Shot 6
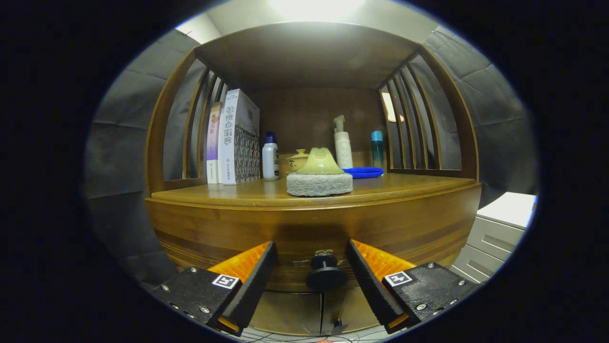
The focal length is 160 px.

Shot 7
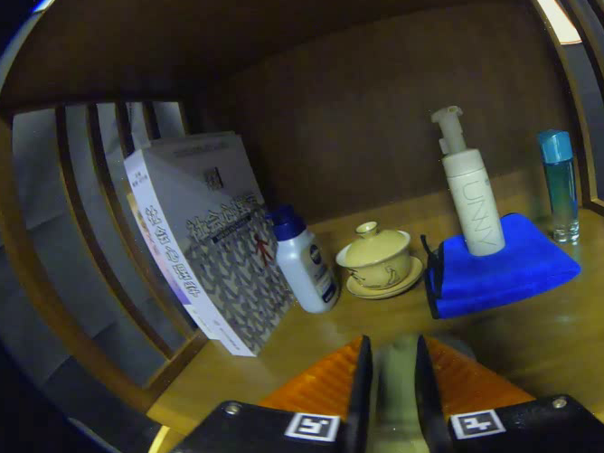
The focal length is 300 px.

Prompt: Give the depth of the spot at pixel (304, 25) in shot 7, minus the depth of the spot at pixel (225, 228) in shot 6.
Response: 12.7 centimeters

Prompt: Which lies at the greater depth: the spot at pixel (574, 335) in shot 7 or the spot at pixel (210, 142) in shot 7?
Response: The spot at pixel (210, 142) in shot 7

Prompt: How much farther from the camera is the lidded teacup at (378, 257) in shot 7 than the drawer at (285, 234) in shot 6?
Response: 12.3 centimeters

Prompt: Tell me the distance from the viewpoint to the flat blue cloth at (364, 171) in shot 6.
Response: 34.3 centimeters

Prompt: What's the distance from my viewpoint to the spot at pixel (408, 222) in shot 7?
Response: 36.1 centimeters

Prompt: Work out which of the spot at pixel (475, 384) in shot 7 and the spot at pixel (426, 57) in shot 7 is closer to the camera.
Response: The spot at pixel (475, 384) in shot 7

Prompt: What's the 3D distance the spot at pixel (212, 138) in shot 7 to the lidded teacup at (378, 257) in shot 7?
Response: 23.3 centimeters

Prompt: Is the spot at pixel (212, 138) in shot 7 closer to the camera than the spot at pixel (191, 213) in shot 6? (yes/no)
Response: No

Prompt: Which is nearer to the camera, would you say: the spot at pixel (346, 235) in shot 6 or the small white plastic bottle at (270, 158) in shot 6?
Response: The spot at pixel (346, 235) in shot 6

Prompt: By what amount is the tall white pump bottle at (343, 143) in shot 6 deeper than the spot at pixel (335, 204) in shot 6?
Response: 28.1 centimeters

